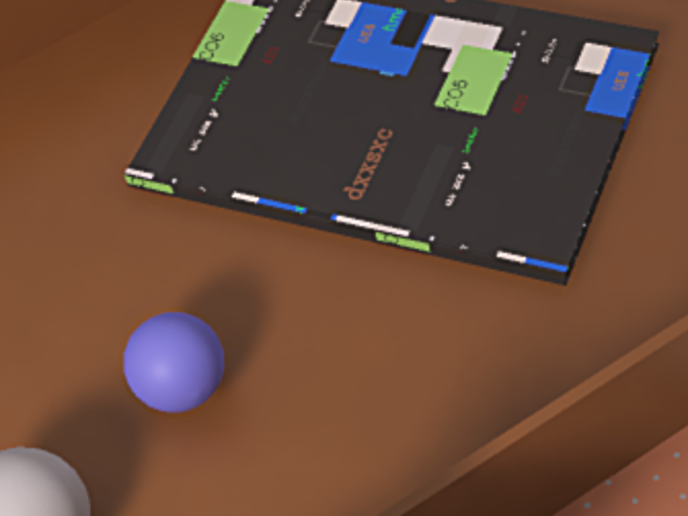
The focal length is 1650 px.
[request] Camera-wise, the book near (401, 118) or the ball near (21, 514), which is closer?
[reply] the ball
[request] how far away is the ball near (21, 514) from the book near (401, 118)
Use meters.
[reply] approximately 0.28 m
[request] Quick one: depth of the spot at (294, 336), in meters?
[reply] approximately 0.77 m
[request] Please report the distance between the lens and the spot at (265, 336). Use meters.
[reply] approximately 0.77 m
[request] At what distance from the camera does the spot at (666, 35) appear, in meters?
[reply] approximately 0.84 m
